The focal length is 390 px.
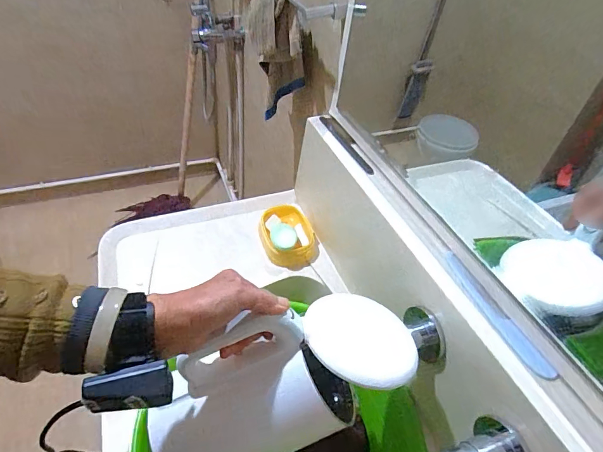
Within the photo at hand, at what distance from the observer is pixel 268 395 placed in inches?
17.27

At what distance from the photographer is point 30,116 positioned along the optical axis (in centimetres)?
169.0

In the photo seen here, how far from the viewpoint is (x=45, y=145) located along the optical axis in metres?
1.857

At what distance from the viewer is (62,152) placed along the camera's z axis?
1917 millimetres

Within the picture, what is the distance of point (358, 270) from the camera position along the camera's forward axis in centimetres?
78.0

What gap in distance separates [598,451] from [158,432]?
43.8cm

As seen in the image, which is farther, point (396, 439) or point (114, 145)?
point (114, 145)

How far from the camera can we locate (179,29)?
159.7 centimetres

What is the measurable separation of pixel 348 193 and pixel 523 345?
0.410m

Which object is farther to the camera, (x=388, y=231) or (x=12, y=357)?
(x=388, y=231)

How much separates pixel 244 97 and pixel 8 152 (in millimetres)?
1238

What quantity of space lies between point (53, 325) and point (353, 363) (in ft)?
0.930

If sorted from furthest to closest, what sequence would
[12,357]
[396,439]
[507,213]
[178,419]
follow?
[507,213] → [396,439] → [178,419] → [12,357]

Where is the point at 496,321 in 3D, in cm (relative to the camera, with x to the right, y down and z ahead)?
(21.5, 10.6, 45.3)

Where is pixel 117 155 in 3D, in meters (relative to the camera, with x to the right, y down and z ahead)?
(-0.984, -0.379, 2.013)

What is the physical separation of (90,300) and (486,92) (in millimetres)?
2309

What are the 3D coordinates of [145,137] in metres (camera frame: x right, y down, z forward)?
(-0.818, -0.468, 1.983)

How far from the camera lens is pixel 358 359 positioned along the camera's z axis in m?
0.423

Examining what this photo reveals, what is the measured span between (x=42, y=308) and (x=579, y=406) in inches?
19.24

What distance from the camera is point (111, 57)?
168.8cm

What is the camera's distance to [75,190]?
5.895 feet

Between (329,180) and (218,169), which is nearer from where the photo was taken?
(329,180)

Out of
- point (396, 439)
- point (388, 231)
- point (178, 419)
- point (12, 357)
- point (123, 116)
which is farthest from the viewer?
point (123, 116)
